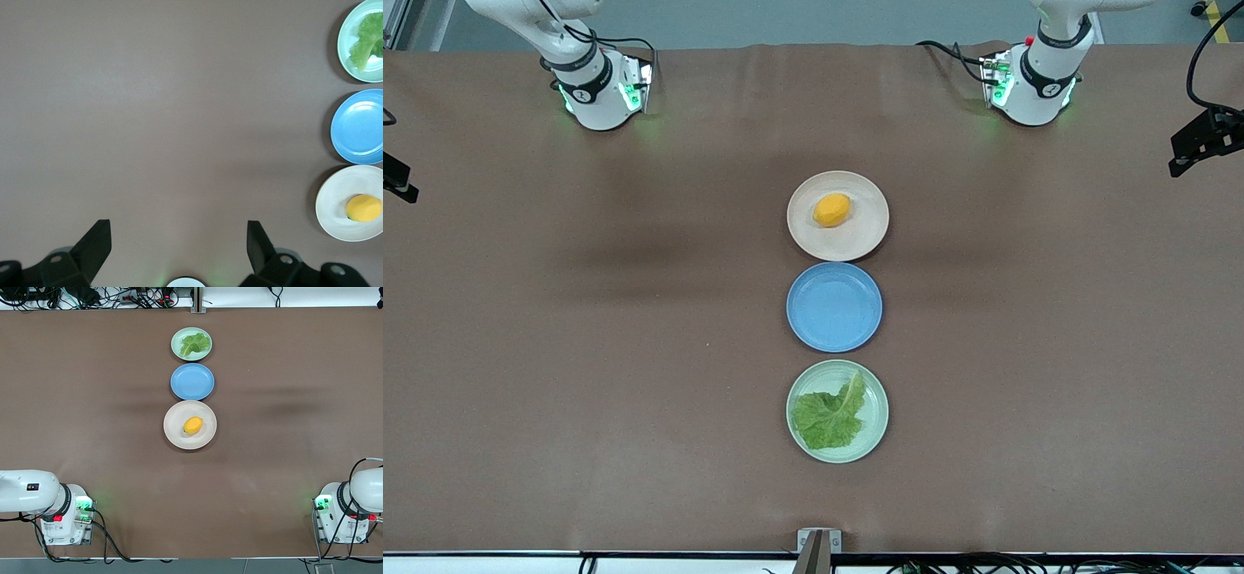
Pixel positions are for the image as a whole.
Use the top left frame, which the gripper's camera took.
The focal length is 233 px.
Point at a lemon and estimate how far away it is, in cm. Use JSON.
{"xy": [364, 208], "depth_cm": 60.9}
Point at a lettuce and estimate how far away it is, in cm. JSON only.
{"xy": [368, 38], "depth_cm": 56.6}
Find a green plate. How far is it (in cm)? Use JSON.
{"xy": [346, 44], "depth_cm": 57.9}
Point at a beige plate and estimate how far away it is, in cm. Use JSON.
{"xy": [329, 206], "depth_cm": 65.3}
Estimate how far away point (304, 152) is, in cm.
64.0
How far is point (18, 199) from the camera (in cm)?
68.9
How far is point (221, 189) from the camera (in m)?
0.67
